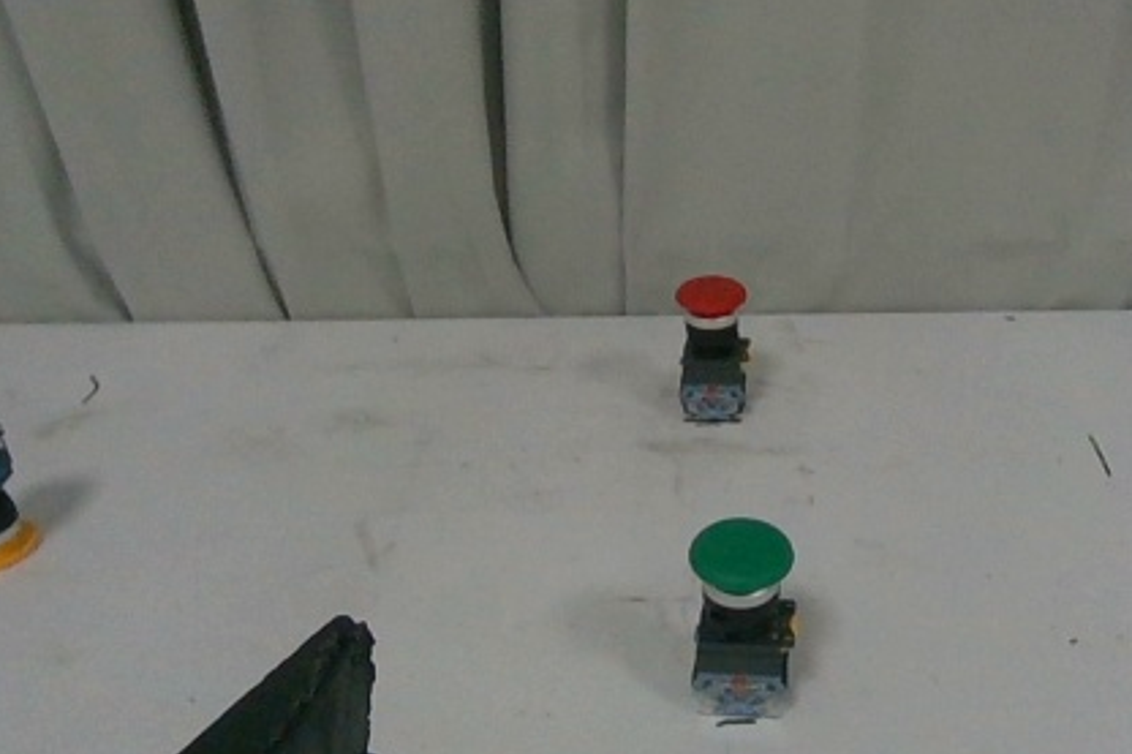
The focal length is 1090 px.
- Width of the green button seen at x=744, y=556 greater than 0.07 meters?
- Nope.
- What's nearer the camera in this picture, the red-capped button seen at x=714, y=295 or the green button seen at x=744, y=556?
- The green button.
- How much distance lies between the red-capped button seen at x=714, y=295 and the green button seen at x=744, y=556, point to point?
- 0.217 meters.
